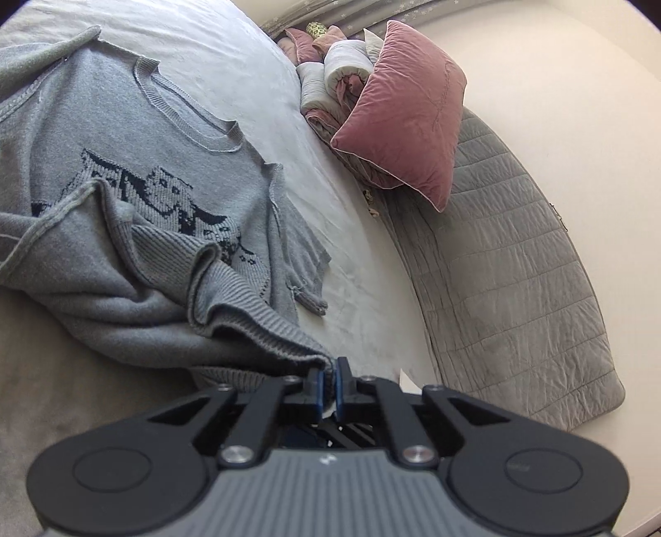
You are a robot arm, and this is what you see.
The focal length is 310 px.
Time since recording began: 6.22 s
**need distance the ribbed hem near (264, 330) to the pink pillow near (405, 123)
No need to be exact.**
About 81 centimeters apart.

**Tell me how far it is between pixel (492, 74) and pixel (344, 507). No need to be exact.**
Best guess: 200 centimeters.

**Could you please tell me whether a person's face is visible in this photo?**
No, there is no person's face visible in the photo.

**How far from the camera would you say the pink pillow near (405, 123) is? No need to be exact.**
The pink pillow near (405, 123) sits about 75 centimeters away.

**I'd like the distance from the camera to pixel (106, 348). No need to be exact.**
13 centimeters.

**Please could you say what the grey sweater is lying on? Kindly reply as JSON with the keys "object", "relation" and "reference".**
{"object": "grey sweater", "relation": "on", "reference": "bed with a pale cover"}

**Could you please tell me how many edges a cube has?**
A cube has 12 edges.

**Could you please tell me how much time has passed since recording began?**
6.22 seconds have passed since recording began.

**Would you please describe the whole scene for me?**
A black and grey gripper reaches over a bed with a pale cover, where a grey knitted sweater with a dark animal-like design lies partly bunched up. Beyond it are rolled or folded bedding and several cushions, next to a grey quilted panel. A plain cream wall fills the right side of the background.

